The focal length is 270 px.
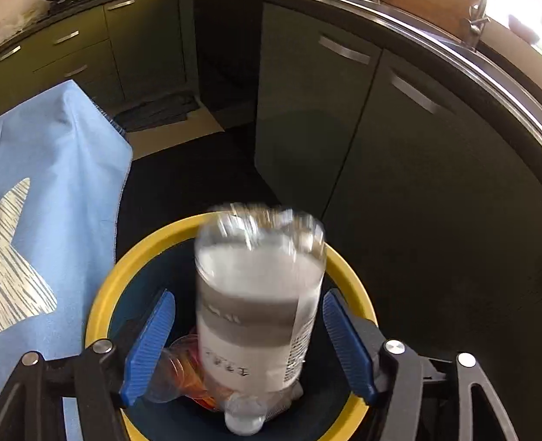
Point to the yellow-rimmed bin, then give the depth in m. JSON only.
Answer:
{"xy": [107, 290], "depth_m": 0.181}

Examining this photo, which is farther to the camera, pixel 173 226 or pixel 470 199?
pixel 470 199

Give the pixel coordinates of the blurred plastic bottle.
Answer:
(257,298)

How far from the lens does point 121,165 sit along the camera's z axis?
1.046 feet

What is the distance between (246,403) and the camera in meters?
0.119

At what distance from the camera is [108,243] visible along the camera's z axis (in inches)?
10.35

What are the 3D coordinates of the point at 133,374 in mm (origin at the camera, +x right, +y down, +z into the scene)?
(-40, 46, 61)

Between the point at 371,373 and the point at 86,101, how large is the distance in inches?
16.09

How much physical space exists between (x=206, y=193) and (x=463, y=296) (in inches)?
37.49

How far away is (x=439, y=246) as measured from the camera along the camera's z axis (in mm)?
412

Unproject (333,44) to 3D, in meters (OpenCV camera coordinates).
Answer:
(0.126, -0.335, 0.420)

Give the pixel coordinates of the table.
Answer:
(12, 151)

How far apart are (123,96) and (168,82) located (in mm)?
287

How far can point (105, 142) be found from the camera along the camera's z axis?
292 mm

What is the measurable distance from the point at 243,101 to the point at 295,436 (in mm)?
977

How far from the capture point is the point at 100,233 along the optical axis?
25.3 centimetres

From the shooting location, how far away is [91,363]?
0.185 ft

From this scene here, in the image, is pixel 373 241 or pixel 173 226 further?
pixel 373 241

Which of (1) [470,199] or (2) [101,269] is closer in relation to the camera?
(2) [101,269]

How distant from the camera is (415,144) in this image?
1.270ft
